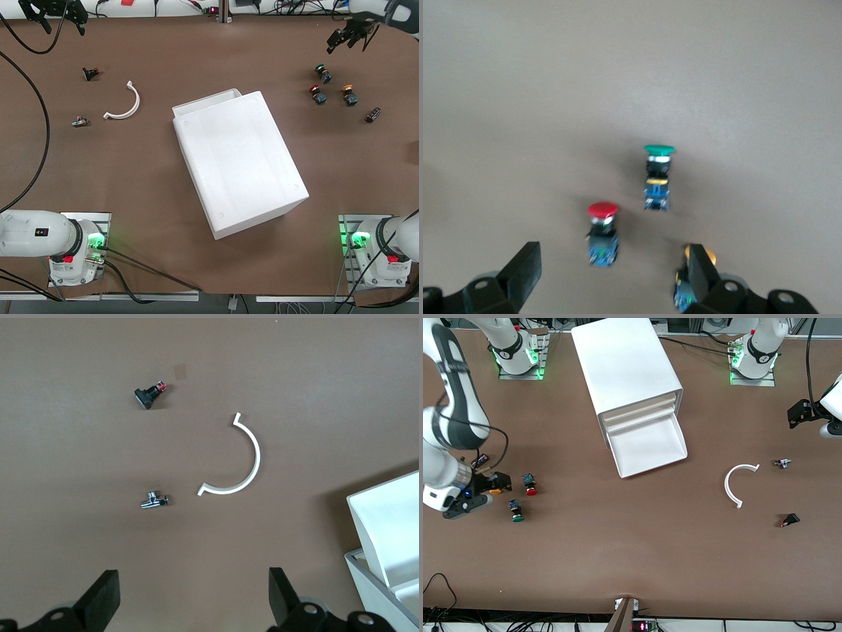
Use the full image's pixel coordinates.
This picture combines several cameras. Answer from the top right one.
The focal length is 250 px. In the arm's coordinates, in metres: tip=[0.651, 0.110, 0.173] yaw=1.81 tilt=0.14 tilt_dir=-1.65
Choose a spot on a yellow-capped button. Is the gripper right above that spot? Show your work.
Yellow-capped button: at (684, 296)
Going straight down, the gripper lands at: (642, 192)
Error right in the image ~ 0.054 m
Error up in the image ~ -0.129 m
Image right, in the arm's axes = (cos(yaw), sin(yaw)) = (cos(1.81), sin(1.81)) = (-0.237, 0.972)
Image up, in the arm's axes = (-sin(yaw), cos(yaw)) = (-0.972, -0.237)
Move = error right * image right + error up * image up = 0.054 * (-0.237, 0.972) + (-0.129) * (-0.972, -0.237) = (0.113, 0.083) m
Target = tip + move = (0.651, 0.110) + (0.113, 0.083) = (0.764, 0.193) m
Distance to move = sqrt(0.113**2 + 0.083**2) = 0.140 m
Lined up (within 0.02 m)? 0.140 >= 0.02, so no
